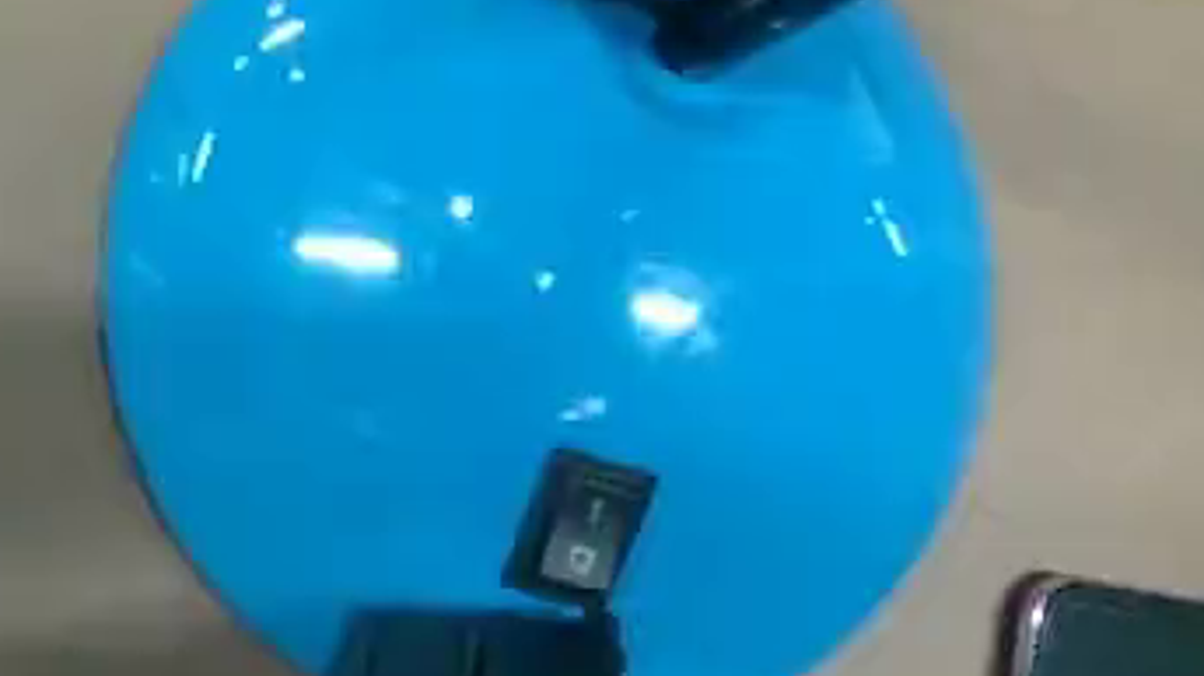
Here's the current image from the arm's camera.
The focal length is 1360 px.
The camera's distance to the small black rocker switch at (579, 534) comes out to 17 cm.
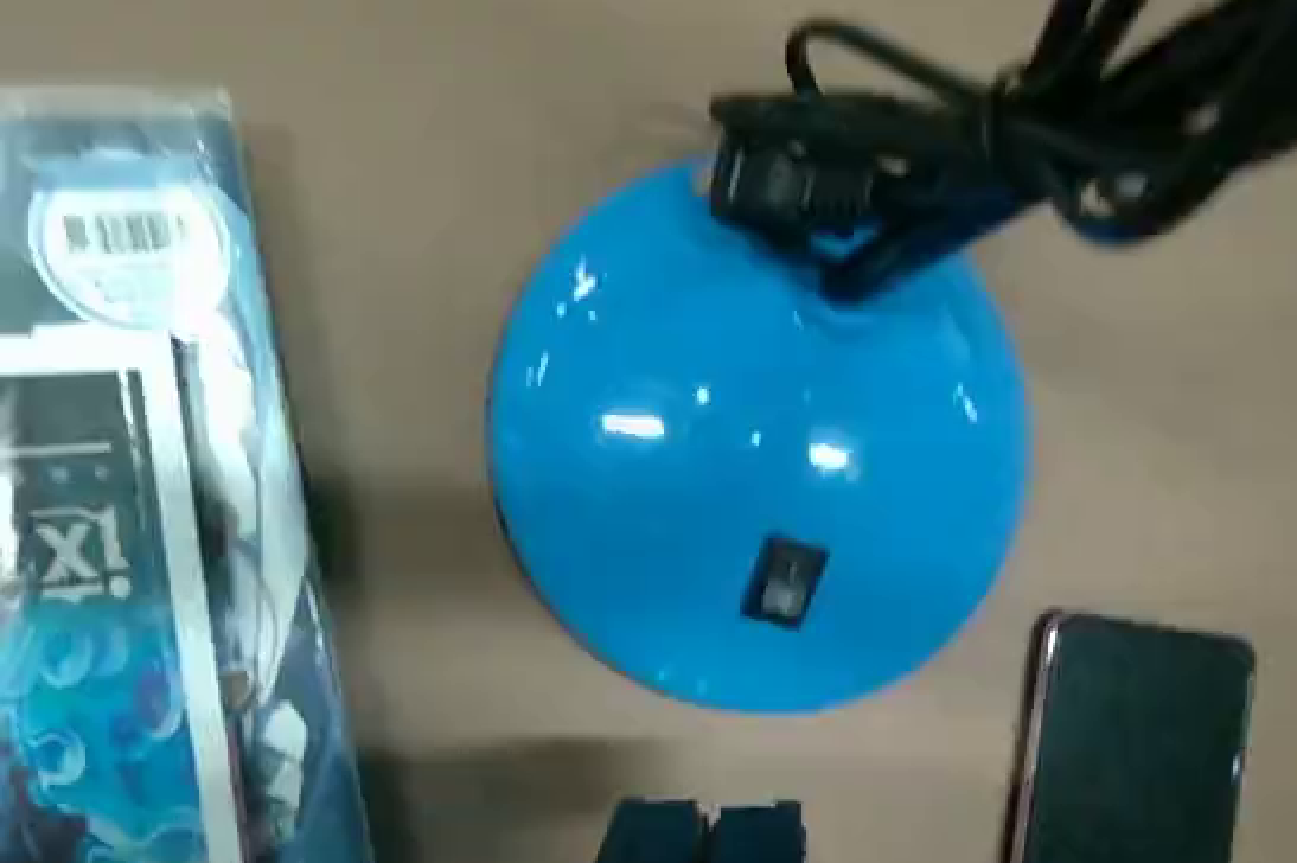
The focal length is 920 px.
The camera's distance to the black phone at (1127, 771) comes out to 26 cm.
